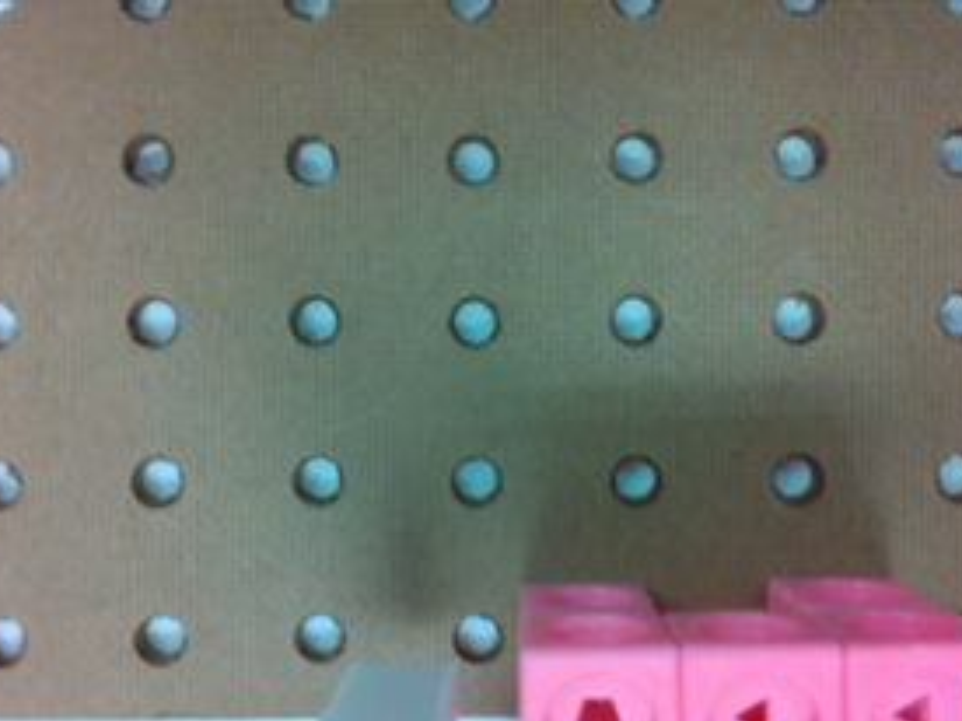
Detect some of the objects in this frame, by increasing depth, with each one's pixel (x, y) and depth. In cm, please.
- pink plastic cube: [785, 593]; 16.2 cm
- pink plastic cube: [533, 596]; 16.2 cm

